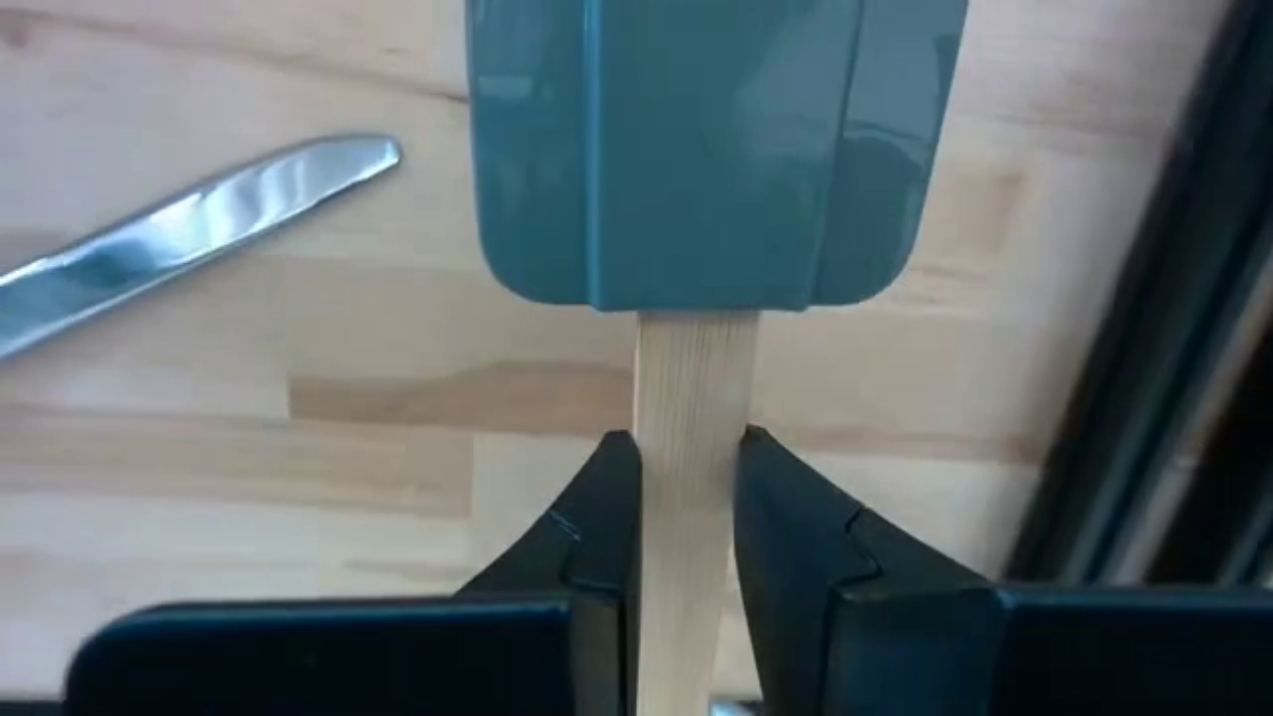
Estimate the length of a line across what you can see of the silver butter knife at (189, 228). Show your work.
Real size ~ 1.5 cm
Opposite edges: (174, 196), (204, 260)
Size in the image = sqrt((204 - 174)**2 + (260 - 196)**2) = 71 px
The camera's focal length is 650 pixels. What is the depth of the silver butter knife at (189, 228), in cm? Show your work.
Distance = focal length * real size / size in the image = 650 * 1.5 / 71 = 13.7 cm
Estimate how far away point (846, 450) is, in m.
0.187
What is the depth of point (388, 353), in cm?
16.4
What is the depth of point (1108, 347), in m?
0.179
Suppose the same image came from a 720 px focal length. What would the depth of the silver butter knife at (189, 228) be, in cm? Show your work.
Distance = focal length * real size / size in the image = 720 * 1.5 / 71 = 15.2 cm
